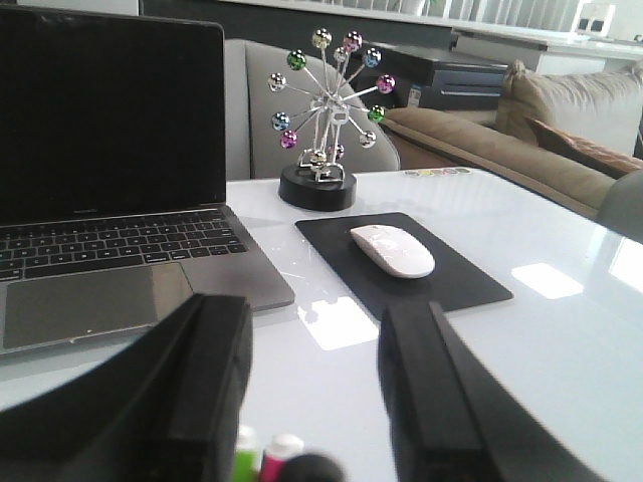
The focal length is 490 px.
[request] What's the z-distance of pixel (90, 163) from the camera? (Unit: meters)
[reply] Seen from the camera, pixel (90, 163) lies at a depth of 0.514 m.
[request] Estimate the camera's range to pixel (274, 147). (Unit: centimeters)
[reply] Looking through the camera, pixel (274, 147) is about 89.1 cm away.
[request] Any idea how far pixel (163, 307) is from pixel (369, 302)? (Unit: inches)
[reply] The distance from pixel (163, 307) to pixel (369, 302) is 7.2 in.
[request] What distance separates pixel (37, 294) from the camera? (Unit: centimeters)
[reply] The z-distance from the camera to pixel (37, 294) is 39.4 cm.
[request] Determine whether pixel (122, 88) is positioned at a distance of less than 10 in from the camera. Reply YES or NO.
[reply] NO
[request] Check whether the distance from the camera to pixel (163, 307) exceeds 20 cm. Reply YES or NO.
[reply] YES
